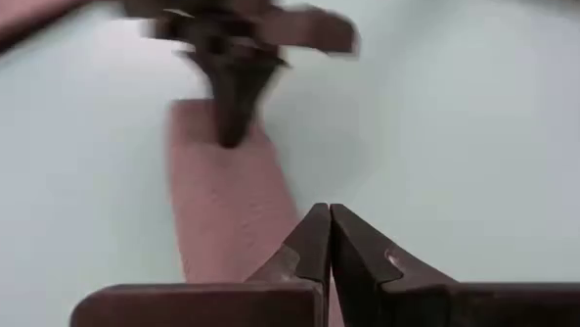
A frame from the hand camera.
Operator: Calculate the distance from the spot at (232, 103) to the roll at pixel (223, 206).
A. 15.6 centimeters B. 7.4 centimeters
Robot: B
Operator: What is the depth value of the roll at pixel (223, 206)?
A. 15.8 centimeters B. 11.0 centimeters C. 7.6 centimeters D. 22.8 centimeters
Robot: D
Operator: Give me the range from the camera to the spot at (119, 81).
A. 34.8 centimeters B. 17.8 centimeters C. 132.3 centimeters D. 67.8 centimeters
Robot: A
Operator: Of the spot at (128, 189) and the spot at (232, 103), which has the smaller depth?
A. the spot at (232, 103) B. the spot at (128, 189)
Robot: A
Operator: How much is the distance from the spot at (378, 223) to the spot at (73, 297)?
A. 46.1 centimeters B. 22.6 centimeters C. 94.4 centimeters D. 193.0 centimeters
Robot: B
